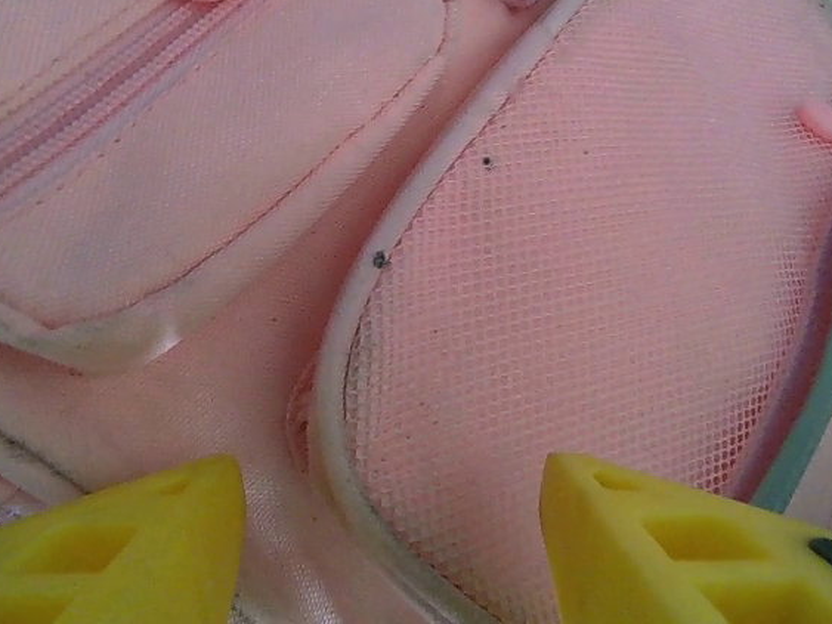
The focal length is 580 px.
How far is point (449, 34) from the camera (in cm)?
12.8
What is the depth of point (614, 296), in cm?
12.8
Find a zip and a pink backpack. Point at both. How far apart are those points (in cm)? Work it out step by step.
Zip: pixel (21, 154), depth ≈ 9.0 cm
Pink backpack: pixel (172, 113), depth ≈ 10.1 cm
Gap in the image plane ≈ 2.2 cm
Depth gap = 10.1 - 9.0 = 1.1 cm
Total distance = √(gap in the image plane² + depth gap²) = √(2.2² + 1.1²) = 2.5 cm
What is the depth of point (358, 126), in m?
0.112
